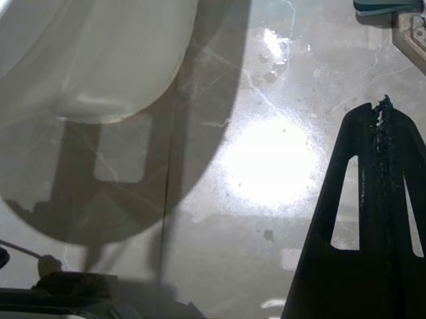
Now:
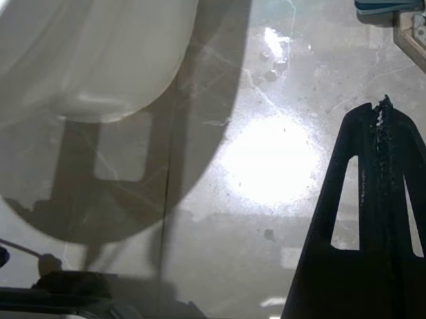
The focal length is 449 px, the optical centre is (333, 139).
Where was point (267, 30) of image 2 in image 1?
[267, 31]
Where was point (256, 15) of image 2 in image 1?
[256, 16]
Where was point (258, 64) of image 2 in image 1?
[257, 65]
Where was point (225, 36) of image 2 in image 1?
[225, 38]
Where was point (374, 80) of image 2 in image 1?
[374, 81]
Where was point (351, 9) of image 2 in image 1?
[350, 11]
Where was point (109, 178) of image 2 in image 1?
[108, 179]
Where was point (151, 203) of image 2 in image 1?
[151, 204]
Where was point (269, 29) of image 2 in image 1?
[269, 30]
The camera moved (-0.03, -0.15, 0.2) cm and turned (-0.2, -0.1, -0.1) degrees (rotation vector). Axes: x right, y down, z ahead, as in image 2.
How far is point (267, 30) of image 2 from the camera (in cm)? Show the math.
Match in image 1: (267, 31)
Lens distortion: small
Corrected for the turn = (267, 31) rotated by (0.2, 0.1, 0.1) degrees = (268, 29)
Parallax in x = 268 - 267 = 1 px, too small to triangulate
Depth ≈ 68.5 cm
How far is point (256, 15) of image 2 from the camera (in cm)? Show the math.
Match in image 1: (256, 16)
Lens distortion: small
Corrected for the turn = (256, 16) rotated by (0.2, 0.1, 0.1) degrees = (257, 14)
Parallax in x = 257 - 256 = 1 px, too small to triangulate
Depth ≈ 69.0 cm
